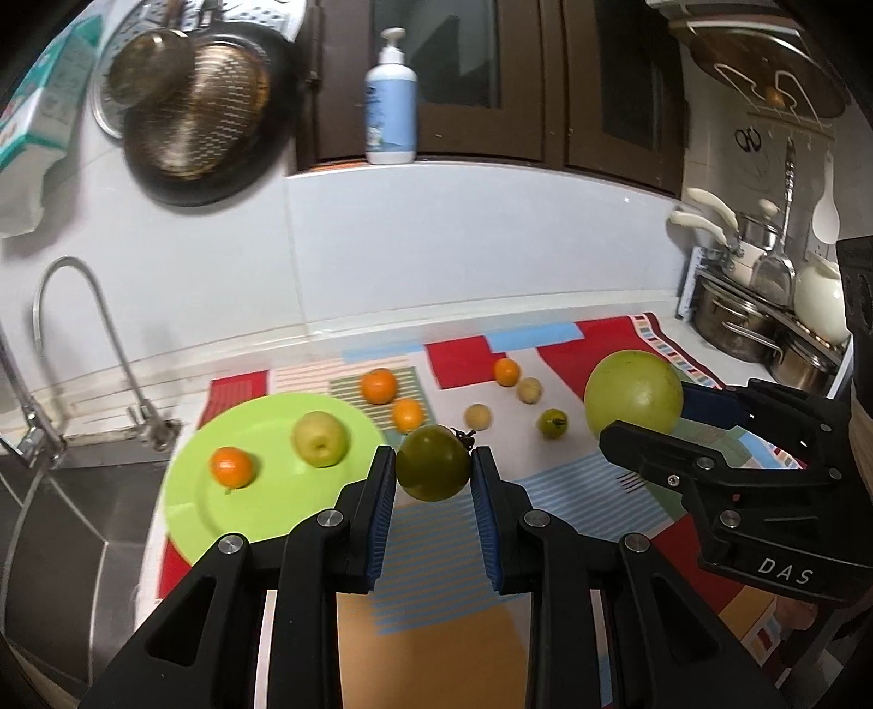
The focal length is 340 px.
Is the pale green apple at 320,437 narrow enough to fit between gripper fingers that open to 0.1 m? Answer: Yep
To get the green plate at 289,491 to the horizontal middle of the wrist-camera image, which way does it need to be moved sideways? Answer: right
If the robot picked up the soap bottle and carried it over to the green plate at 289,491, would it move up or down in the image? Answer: down
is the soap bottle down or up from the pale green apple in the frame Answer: up
